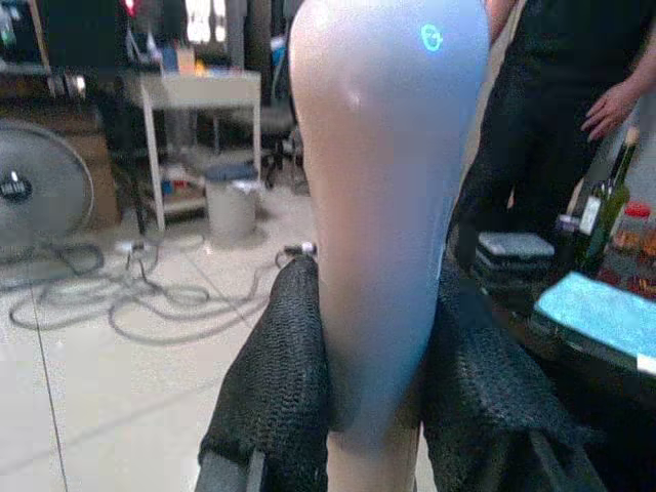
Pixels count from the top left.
What is the depth value of the bottle at (608, 209), in inches?
Answer: 34.5 in
distance camera the surface at (131, 303)
In inches, please.
Answer: 50.3 in
